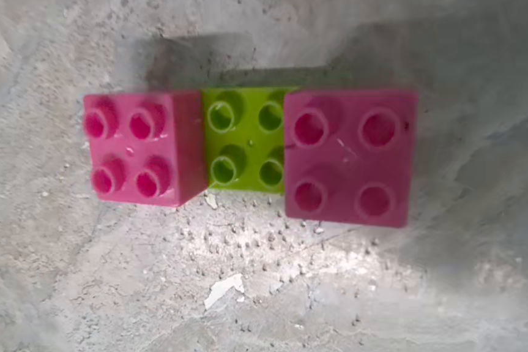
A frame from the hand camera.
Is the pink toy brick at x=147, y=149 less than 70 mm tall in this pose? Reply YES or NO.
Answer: YES
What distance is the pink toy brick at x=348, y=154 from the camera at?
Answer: About 106 mm
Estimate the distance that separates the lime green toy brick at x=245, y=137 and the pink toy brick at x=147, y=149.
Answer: About 32 mm
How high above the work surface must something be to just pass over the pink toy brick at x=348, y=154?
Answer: About 30 mm
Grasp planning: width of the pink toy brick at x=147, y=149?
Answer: About 37 mm
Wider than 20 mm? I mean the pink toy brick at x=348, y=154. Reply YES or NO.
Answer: YES
